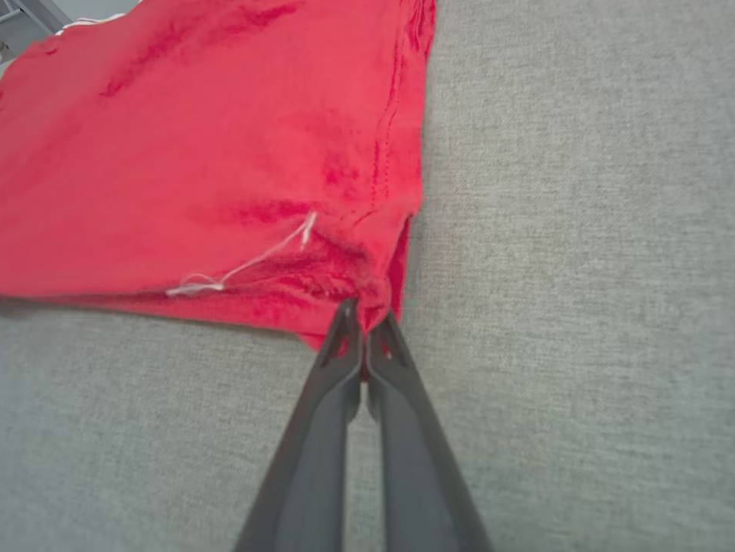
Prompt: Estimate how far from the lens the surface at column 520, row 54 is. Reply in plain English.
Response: From where the picture was taken, the surface at column 520, row 54 is about 17.4 cm away.

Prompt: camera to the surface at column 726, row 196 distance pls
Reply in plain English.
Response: The camera depth at the surface at column 726, row 196 is 12.7 cm.

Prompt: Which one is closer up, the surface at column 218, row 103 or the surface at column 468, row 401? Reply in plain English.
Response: Weighing the surface at column 218, row 103 against the surface at column 468, row 401 for camera distance, the nearer is the surface at column 468, row 401.

